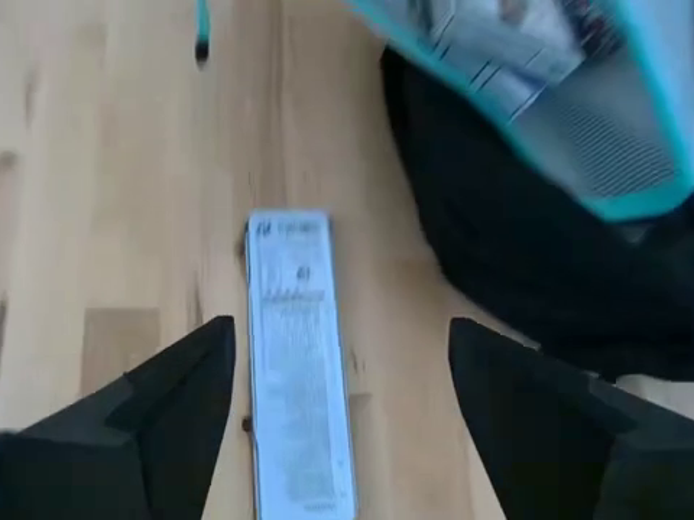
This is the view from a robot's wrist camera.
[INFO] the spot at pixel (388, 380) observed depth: 11 inches
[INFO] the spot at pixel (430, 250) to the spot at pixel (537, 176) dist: 4 inches
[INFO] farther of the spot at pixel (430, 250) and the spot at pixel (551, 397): the spot at pixel (430, 250)
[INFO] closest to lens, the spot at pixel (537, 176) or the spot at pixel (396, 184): the spot at pixel (537, 176)
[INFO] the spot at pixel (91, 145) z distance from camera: 12 inches
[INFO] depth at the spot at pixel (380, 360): 11 inches
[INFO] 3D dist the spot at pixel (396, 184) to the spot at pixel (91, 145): 8 inches
